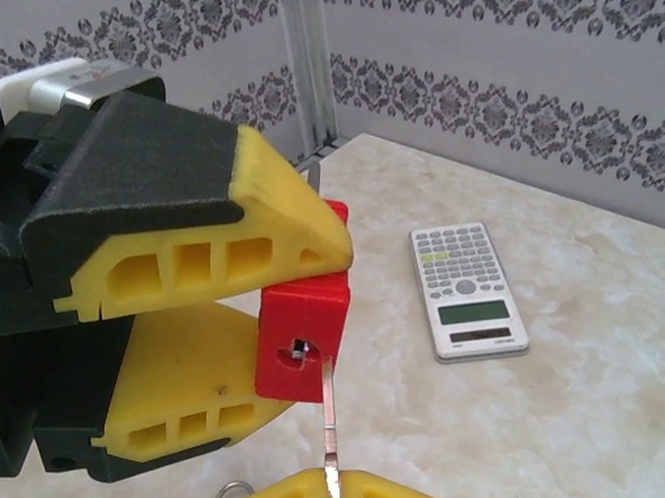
Would the thin silvery key @ (336,486) have to move rightward in the image to sit directly above or below the calculator?
Answer: Yes
In the picture, if the calculator slid a little to the right, would the sideways gap between the calculator and the thin silvery key @ (336,486) widen?
Answer: Yes
If you convert top-origin pixel y to y-up coordinates using y' = height - y, which has the smaller y', the calculator or the thin silvery key @ (336,486)?
Answer: The thin silvery key
Which would a lidar pulse from the camera bounce back from later: the calculator or the thin silvery key @ (336,486)?
Answer: The calculator
